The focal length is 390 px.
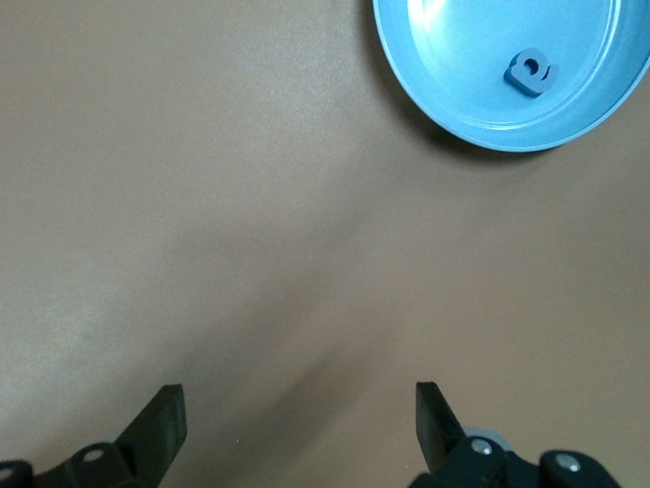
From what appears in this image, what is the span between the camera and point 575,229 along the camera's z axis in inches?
11.77

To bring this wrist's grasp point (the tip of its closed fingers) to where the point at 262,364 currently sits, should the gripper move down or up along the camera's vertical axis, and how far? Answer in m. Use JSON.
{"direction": "down", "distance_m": 0.026}

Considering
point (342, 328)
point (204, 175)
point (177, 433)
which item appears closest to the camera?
point (177, 433)

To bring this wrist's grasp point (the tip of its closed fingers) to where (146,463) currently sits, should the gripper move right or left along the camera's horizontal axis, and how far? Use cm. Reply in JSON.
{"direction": "left", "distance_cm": 4.3}

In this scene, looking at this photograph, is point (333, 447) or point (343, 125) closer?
point (343, 125)

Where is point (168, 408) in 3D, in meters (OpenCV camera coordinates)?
(-0.054, 0.055, 0.133)

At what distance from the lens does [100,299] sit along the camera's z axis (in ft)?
0.860

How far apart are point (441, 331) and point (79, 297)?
257 mm

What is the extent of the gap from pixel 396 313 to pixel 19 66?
290mm

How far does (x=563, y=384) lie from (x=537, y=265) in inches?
4.16

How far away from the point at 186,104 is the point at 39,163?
9.9 cm

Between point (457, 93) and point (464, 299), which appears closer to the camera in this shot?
point (457, 93)

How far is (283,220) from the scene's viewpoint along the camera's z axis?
27.0 centimetres

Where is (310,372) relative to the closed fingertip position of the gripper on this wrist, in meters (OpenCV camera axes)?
(-0.002, 0.034, 0.125)

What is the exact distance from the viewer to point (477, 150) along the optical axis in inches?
10.99

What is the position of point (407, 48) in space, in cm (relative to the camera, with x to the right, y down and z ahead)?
(5.2, -12.8, 25.3)

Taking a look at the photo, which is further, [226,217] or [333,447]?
[333,447]

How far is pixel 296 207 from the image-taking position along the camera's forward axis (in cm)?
27.0

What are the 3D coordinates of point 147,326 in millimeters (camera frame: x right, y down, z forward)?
(-123, 56, 269)

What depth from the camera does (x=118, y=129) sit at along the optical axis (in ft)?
0.813

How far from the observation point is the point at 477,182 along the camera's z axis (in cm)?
28.3

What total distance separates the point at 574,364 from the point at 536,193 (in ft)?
0.478

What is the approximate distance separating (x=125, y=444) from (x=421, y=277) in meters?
0.221

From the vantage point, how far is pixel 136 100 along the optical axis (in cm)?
24.7

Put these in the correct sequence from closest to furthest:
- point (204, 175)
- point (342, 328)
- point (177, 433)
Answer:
point (177, 433)
point (204, 175)
point (342, 328)

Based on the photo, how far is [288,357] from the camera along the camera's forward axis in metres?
0.285

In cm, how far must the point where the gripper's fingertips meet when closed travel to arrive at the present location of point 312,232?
13.0
